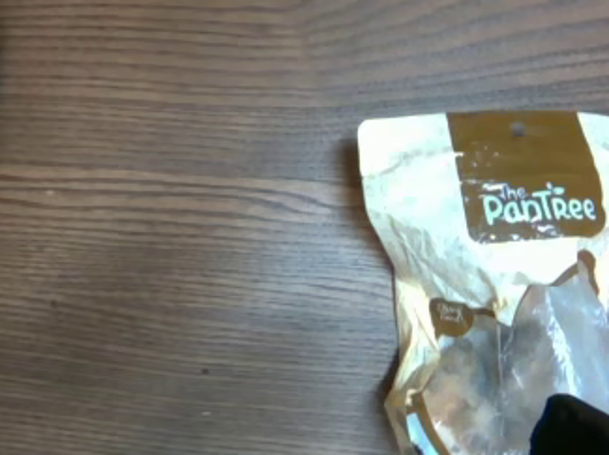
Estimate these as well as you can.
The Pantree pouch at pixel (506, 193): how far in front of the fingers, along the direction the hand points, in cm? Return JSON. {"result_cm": 18.4}
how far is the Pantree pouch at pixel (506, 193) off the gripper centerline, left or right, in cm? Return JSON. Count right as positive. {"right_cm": 12.3}
